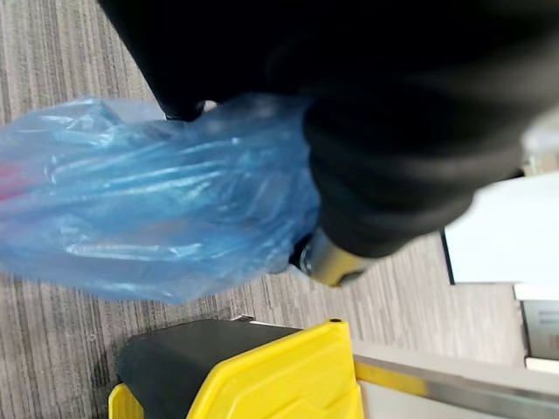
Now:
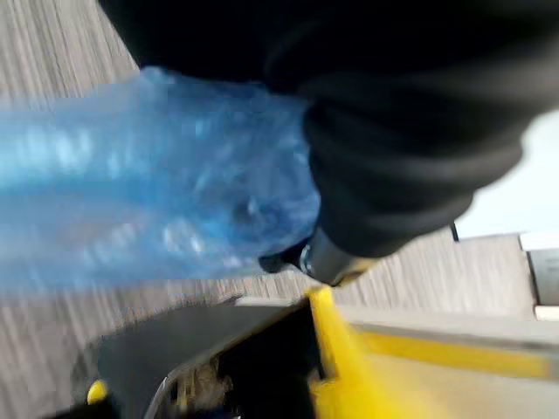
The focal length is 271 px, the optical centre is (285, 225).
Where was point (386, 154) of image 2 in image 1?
on the gripper
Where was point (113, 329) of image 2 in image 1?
[133, 337]
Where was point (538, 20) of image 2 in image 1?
on the gripper
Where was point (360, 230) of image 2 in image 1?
on the gripper
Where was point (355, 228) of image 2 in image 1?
on the gripper
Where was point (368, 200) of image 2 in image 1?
on the gripper
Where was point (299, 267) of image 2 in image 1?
on the gripper
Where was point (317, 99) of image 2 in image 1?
on the gripper
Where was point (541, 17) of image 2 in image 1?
on the gripper
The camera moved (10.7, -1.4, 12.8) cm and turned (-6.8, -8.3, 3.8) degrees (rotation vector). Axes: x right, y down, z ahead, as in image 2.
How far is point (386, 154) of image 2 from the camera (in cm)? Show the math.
Same point in image 1: it moves with the camera, so can't triangulate
Depth by eye ≈ 6.0 cm
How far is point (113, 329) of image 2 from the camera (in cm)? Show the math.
Same point in image 1: (133, 337)
Lens distortion: small
Without the rotation = (133, 337) rotated by (6.8, 8.3, -3.8) degrees = (192, 303)
Parallax in x = 192 - 113 = 79 px
Pixels from centre = 192 - 285 = -93 px
Depth = (focal length * move right - pixels from centre * move ahead) / parallax = (271 * 10.7 - (-93) * 12.8) / 79 = (2899.7 - (-1190.4)) / 79 = 4090.1 / 79 = 51.8 cm
